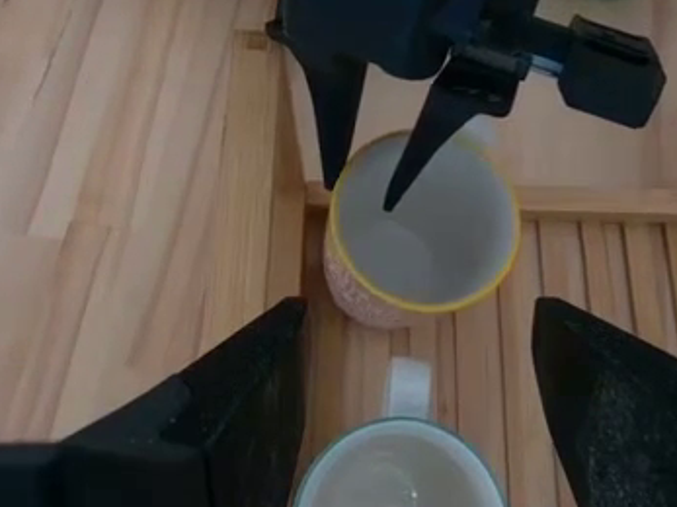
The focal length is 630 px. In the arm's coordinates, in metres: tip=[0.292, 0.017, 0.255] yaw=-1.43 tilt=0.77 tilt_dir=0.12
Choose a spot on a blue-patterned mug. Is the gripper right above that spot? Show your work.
Blue-patterned mug: at (400, 490)
Going straight down, the gripper lands at: (392, 431)
Offset right in the image: about 0.004 m
Offset up in the image: about -0.022 m
Image right, in the arm's axes = (cos(yaw), sin(yaw)) = (cos(-1.43), sin(-1.43)) = (0.140, -0.990)
Image up, in the arm's axes = (-sin(yaw), cos(yaw)) = (0.990, 0.140)
Move = offset right * image right + offset up * image up = 0.004 * (0.140, -0.990) + (-0.022) * (0.990, 0.140) = (-0.021, -0.007) m
New position = tip + move = (0.292, 0.017) + (-0.021, -0.007) = (0.271, 0.010) m
Length of the move = sqrt((-0.021)^2 + (-0.007)^2) = 0.022 m
Lined up (within 0.02 m)? 0.022 >= 0.02, so no
